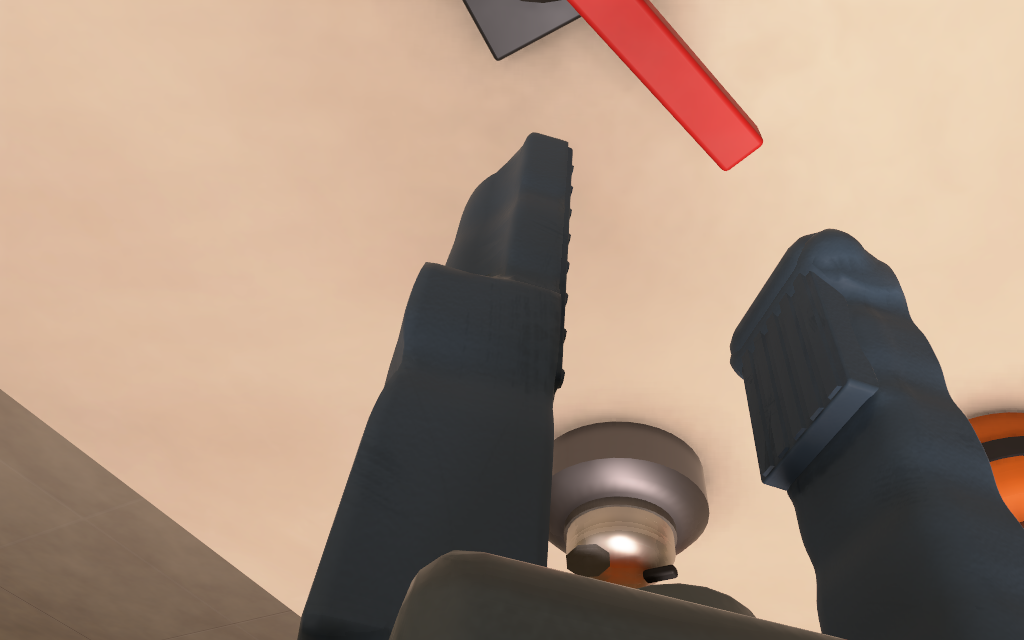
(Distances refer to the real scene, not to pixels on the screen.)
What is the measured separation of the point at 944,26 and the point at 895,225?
0.094 metres

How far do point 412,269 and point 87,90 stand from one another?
0.179 meters

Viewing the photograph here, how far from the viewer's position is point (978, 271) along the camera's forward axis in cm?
35.5

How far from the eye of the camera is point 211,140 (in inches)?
13.69

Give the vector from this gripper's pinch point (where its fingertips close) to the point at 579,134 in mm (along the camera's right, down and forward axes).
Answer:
(23, -64, 179)

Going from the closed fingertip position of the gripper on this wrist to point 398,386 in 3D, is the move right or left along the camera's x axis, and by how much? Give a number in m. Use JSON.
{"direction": "left", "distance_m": 0.021}

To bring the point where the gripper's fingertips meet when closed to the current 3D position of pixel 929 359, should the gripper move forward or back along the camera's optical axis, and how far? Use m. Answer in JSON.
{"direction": "back", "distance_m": 0.033}

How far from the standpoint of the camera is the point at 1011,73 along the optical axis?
293 mm

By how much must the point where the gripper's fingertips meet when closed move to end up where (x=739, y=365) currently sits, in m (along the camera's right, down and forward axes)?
(0.040, 0.033, 0.000)

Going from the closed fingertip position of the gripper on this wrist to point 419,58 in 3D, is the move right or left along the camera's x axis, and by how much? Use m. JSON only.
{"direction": "left", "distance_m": 0.050}

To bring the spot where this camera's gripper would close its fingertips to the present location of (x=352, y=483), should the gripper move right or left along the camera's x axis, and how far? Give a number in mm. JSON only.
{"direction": "left", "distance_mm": 24}

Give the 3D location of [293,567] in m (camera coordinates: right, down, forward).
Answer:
(-0.188, 0.213, 0.598)

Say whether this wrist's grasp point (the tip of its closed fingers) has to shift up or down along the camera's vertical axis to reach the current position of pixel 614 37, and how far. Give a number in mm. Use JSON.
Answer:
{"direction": "up", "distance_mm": 62}

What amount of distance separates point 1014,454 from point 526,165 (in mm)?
394

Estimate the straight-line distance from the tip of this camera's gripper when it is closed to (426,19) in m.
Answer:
0.192

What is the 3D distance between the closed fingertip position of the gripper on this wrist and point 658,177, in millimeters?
205

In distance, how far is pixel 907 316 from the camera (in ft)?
0.416

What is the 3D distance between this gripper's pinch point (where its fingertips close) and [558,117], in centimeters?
18.9

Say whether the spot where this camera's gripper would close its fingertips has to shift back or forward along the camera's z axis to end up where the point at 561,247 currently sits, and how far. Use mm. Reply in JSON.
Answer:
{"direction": "back", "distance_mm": 41}

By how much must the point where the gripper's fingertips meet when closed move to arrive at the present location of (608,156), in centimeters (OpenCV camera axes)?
(3.7, -5.5, 18.5)
